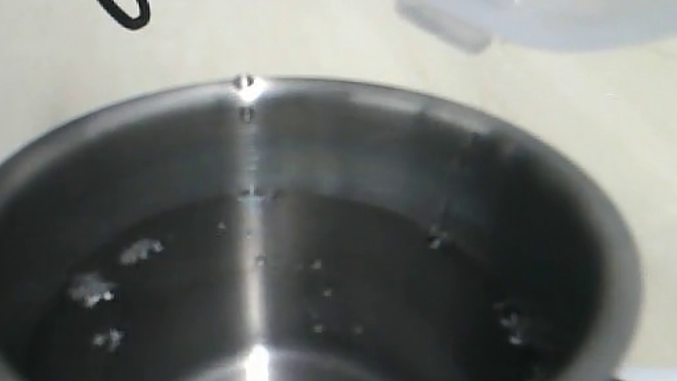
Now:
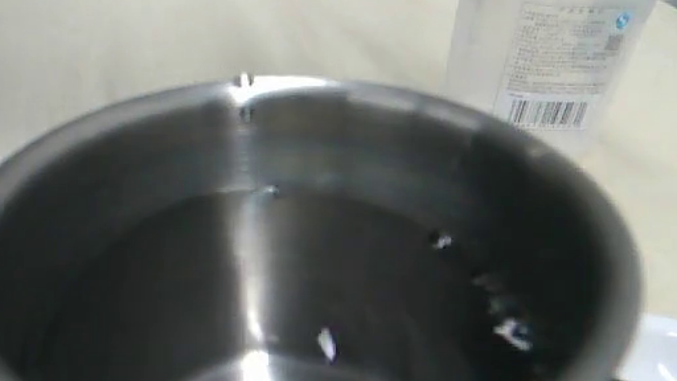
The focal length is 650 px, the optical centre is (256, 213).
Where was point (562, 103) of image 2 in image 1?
out of view
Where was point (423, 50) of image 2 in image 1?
[532, 62]
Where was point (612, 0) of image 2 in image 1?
out of view
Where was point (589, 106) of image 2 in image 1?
out of view
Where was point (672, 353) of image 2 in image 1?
out of view
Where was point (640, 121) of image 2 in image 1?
out of view
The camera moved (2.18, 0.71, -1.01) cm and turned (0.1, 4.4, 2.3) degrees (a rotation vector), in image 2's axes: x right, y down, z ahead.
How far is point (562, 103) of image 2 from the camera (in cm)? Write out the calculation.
Same point in image 1: out of view, so can't triangulate
Estimated depth ≈ 26.2 cm
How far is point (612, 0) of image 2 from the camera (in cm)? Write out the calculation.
Same point in image 1: out of view, so can't triangulate
Estimated depth ≈ 23.6 cm
